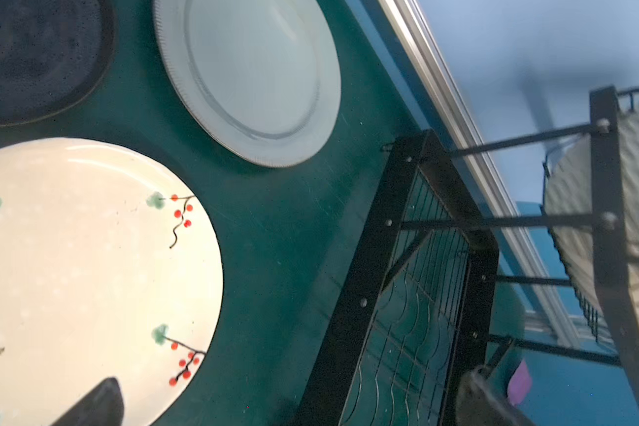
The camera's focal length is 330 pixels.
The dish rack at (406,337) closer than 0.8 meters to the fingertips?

yes

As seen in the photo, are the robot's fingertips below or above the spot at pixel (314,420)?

The robot's fingertips appear above the spot at pixel (314,420) in the photo.

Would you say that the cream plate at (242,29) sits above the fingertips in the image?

Yes.

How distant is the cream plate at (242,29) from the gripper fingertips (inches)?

The fingertips are 12.9 inches from the cream plate at (242,29).

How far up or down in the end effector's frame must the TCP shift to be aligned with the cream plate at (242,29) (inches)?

For the arm to point straight at the cream plate at (242,29), its up/down shift in the gripper's own frame is 3.2 inches up.

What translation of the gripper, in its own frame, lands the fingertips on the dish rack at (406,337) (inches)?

Using the gripper's own axes, the move from the fingertips to the dish rack at (406,337) is 6.8 inches right, 11.4 inches down and 10.9 inches forward.

